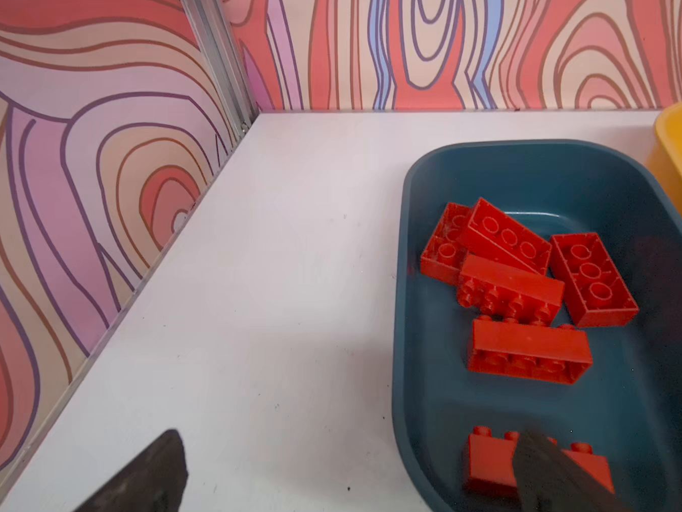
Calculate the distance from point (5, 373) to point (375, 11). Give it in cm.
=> Best guess: 49.3 centimetres.
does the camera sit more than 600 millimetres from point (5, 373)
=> no
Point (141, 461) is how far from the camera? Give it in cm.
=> Depth: 8.2 centimetres.
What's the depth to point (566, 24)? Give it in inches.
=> 14.4 inches, roughly.
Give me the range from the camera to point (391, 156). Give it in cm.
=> Approximately 38.6 centimetres.
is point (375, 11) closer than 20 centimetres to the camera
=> no
